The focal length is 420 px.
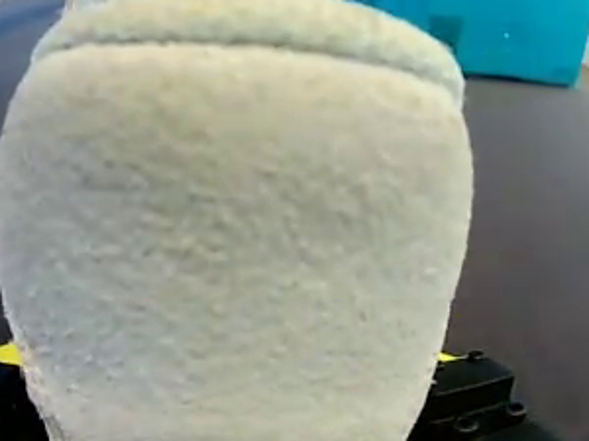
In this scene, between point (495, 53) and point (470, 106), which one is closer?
point (470, 106)

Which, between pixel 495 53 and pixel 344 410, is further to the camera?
pixel 495 53

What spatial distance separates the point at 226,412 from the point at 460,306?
14.4cm

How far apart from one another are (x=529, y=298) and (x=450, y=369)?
12.1cm

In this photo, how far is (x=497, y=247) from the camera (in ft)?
0.649

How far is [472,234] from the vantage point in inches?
8.04

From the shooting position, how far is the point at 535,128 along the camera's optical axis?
32.5 centimetres

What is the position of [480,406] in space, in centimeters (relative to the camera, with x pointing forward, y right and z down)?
(7.4, 4.0, 3.9)

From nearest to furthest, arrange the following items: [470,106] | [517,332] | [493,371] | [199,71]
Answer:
1. [199,71]
2. [493,371]
3. [517,332]
4. [470,106]

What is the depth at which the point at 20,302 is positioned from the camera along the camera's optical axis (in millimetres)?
45

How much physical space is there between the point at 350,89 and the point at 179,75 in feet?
0.062

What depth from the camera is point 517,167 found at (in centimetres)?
26.5

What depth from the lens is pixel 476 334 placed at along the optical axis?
0.156 meters

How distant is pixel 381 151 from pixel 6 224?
4.6cm

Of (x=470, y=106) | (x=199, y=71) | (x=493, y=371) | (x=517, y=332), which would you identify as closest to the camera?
(x=199, y=71)

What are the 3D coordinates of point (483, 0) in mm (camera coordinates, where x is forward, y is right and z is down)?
(349, 205, -214)

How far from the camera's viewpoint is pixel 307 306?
1.87 inches

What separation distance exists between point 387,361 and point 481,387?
37 mm

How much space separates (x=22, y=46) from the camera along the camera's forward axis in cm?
37.5

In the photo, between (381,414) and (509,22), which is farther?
(509,22)

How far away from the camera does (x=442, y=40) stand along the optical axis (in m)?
0.369

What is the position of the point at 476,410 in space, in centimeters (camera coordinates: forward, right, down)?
(7.4, 3.9, 3.9)
